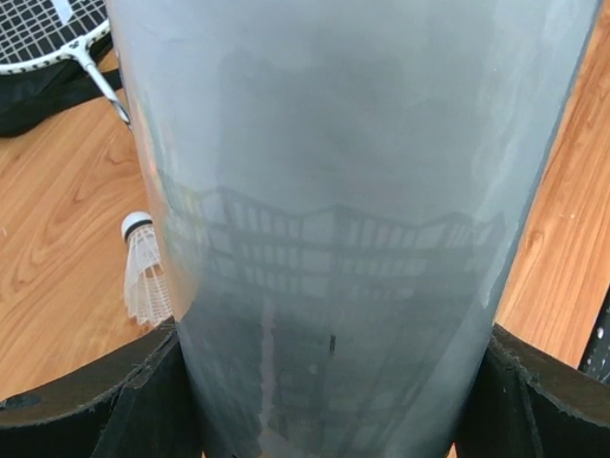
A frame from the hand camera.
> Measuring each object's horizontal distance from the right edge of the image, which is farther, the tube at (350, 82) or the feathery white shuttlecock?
the feathery white shuttlecock
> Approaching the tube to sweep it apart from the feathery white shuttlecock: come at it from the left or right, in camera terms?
left
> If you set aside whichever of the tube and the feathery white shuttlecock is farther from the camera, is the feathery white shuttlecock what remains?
no
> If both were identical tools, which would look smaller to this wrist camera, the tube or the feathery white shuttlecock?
the feathery white shuttlecock
